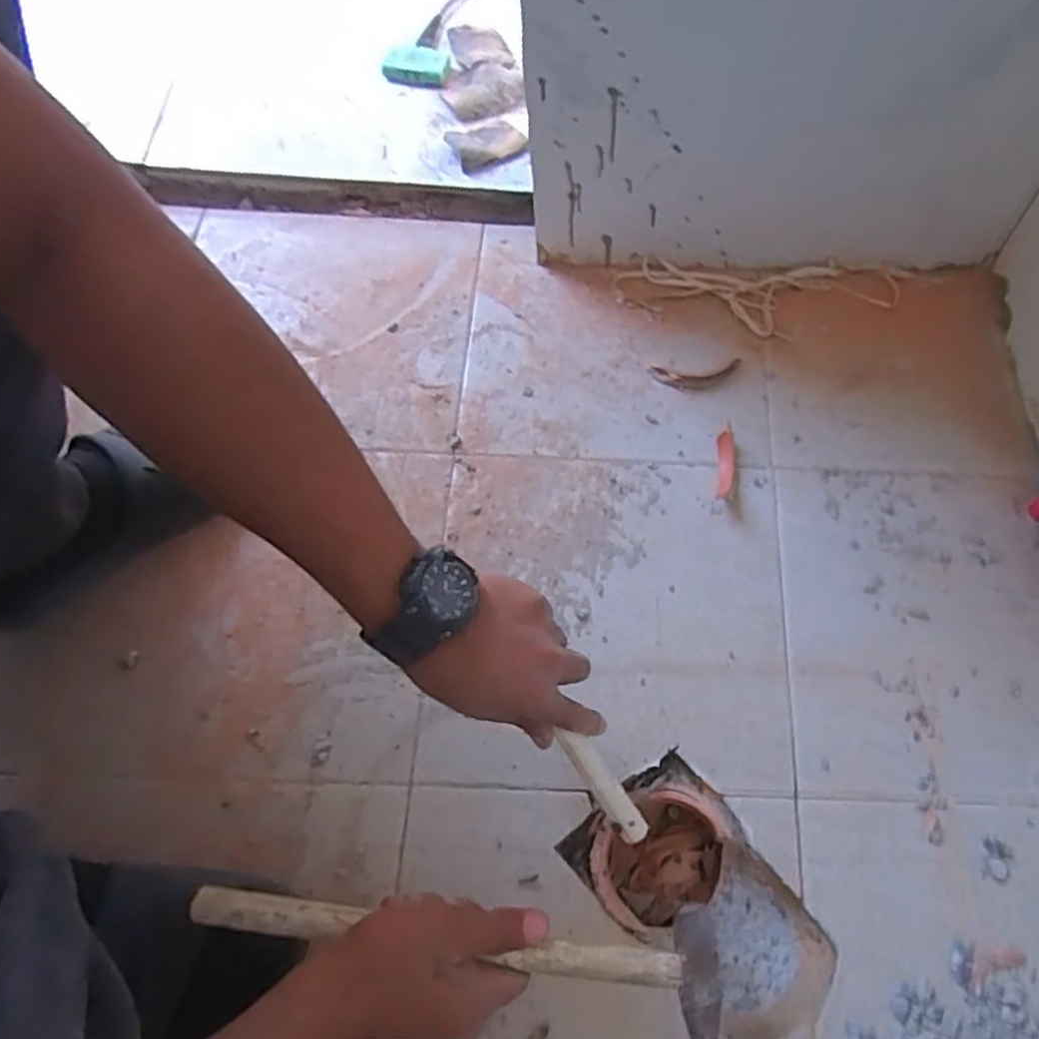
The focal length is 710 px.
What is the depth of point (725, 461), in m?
0.633
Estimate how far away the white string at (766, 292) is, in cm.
73.3
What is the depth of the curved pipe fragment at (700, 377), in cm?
69.2
